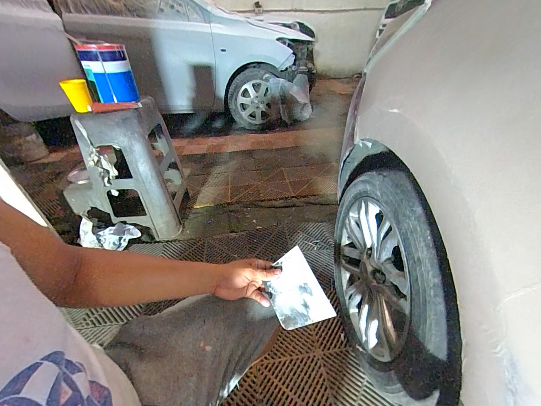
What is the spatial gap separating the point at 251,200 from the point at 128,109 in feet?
2.475

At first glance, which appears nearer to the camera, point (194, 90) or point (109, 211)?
point (109, 211)

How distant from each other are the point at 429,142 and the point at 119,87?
107.6 cm

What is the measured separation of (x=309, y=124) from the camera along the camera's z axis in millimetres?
2388

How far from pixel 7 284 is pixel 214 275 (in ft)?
0.893

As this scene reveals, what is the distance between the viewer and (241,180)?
162.2 cm

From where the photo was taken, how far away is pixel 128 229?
40.87 inches

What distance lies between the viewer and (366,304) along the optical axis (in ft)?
2.134

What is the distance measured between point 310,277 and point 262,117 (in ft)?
6.940

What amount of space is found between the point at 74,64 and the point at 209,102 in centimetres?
103.2

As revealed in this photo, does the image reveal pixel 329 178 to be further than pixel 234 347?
Yes

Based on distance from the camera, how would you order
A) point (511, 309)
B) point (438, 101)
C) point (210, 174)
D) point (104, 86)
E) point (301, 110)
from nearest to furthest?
1. point (511, 309)
2. point (438, 101)
3. point (104, 86)
4. point (210, 174)
5. point (301, 110)

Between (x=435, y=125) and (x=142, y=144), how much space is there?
3.181 feet

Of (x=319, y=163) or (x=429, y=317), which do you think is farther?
(x=319, y=163)

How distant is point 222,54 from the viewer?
191.2 cm

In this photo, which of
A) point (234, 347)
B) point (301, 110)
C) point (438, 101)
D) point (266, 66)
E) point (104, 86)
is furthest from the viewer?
point (301, 110)

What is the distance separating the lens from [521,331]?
23.0 centimetres

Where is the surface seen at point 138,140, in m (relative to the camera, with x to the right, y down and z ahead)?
(-0.521, -0.244, 0.920)

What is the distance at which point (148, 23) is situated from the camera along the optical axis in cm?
181.1

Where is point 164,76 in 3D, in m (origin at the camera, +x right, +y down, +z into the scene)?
(-0.951, -1.135, 2.095)

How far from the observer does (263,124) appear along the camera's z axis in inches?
94.32

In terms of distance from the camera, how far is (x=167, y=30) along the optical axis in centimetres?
189.9

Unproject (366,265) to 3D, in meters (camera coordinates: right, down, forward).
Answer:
(0.259, 0.167, 0.629)
